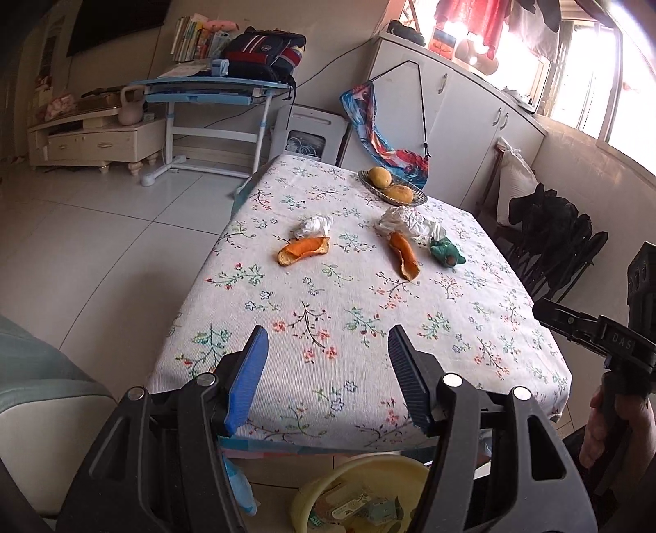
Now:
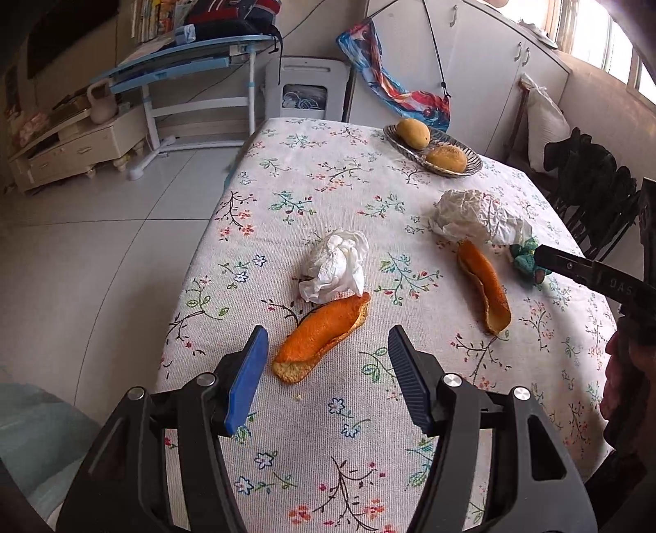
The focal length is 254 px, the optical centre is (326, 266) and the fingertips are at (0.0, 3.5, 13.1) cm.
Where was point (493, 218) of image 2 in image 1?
[412, 219]
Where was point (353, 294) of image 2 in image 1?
[320, 236]
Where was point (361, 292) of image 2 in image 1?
[325, 236]
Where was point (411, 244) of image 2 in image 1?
[359, 231]
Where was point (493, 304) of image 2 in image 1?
[406, 261]
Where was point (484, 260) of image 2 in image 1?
[404, 241]
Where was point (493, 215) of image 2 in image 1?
[412, 218]
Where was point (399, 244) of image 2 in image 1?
[352, 230]
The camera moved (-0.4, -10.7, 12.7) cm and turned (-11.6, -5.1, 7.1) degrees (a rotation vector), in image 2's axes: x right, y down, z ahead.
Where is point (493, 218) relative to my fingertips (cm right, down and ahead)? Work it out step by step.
In image 1: (412, 219)
Lens distortion: large, but it mostly cancels out here
With the camera's turn undone = (412, 219) rotated by (11.6, 5.1, -7.1) degrees = (434, 147)
Parallax in y = 147 − 218 = -71 px
Pixels from centre = 147 − 266 = -119 px
Depth = (focal length × move down − pixels from centre × move ahead) ÷ parallax = (254 × (-10.7) − (-119) × 12.7) ÷ (-71) = (-2717.8 − (-1511.3)) ÷ (-71) = -1206.5 ÷ (-71) = 17.0 cm
Right of the camera ≈ 13.4 cm
Down from the camera ≈ -3.9 cm
Offset = (right, down, depth) − fingertips = (13.4, -3.9, 17.0) − (0.0, 3.5, 13.1) = (13.4, -7.4, 3.9) cm
Would closing now pinch that exact spot? no
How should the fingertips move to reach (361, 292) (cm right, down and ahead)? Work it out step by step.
In image 1: (325, 236)
Lens distortion: small
With the camera's turn undone = (325, 236) rotated by (11.6, 5.1, -7.1) degrees = (341, 181)
Parallax in y = 181 − 292 = -111 px
Pixels from centre = 181 − 266 = -85 px
Depth = (focal length × move down − pixels from centre × move ahead) ÷ parallax = (254 × (-10.7) − (-85) × 12.7) ÷ (-111) = (-2717.8 − (-1079.5)) ÷ (-111) = -1638.3 ÷ (-111) = 14.8 cm
Right of the camera = (x − centre x) × depth ÷ focal length = (361 − 326) × 14.8 ÷ 254 = 2.0 cm
Down from the camera = (y − centre y) × depth ÷ focal length = (292 − 266) × 14.8 ÷ 254 = 1.5 cm
Offset = (right, down, depth) − fingertips = (2.0, 1.5, 14.8) − (0.0, 3.5, 13.1) = (2.0, -2.0, 1.7) cm
Would closing now pinch that exact spot? no
